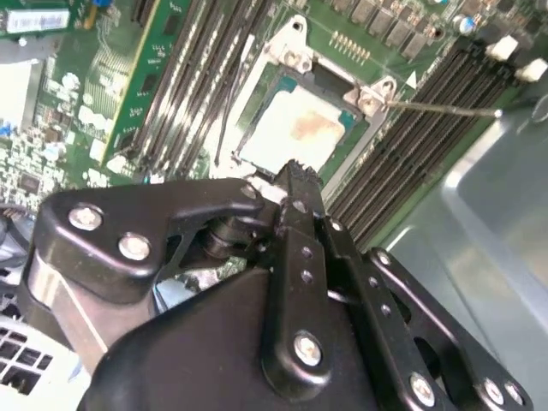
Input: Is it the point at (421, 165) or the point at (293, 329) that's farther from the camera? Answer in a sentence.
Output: Of the point at (421, 165) and the point at (293, 329), the more remote from the camera is the point at (421, 165).
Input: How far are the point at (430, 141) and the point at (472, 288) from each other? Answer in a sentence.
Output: From the point at (430, 141) to the point at (472, 288) it is 83 mm.
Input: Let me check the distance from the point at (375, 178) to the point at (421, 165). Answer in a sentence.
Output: Going straight from the point at (375, 178) to the point at (421, 165) covers 28 mm.
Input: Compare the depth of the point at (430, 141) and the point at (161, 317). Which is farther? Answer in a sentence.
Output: Comparing how far the point at (430, 141) and the point at (161, 317) are from the camera, the farther is the point at (430, 141).
